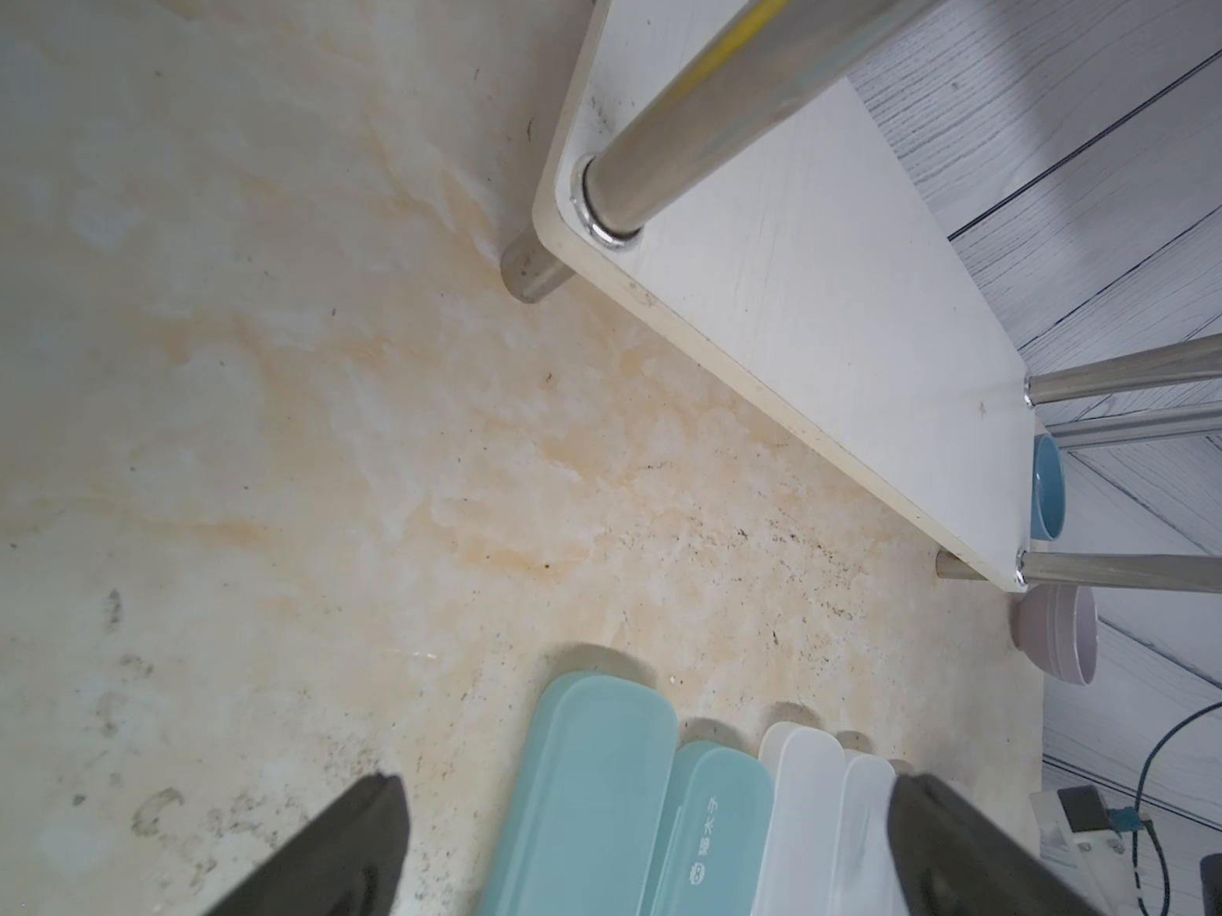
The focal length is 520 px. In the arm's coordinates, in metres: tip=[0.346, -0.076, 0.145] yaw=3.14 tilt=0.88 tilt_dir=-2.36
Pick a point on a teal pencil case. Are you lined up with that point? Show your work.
Teal pencil case: at (570, 869)
Going straight down, the gripper lands at: (404, 670)
Gap right in the picture ≈ 0.064 m
Gap up in the picture ≈ -0.080 m
Picture right, in the arm's axes = (cos(yaw), sin(yaw)) = (cos(3.14), sin(3.14)) = (-1.000, 0.002)
Picture up, in the arm's axes = (-sin(yaw), cos(yaw)) = (-0.002, -1.000)
Move = gap right × picture right + gap up × picture up = 0.064 × (-1.000, 0.002) + (-0.080) × (-0.002, -1.000) = (-0.064, 0.080) m
Target = tip + move = (0.346, -0.076) + (-0.064, 0.080) = (0.282, 0.004) m
Length of the move = √((-0.064)² + 0.080²) = 0.102 m
Lined up (within 0.02 m)? 0.102 ≥ 0.02, so no
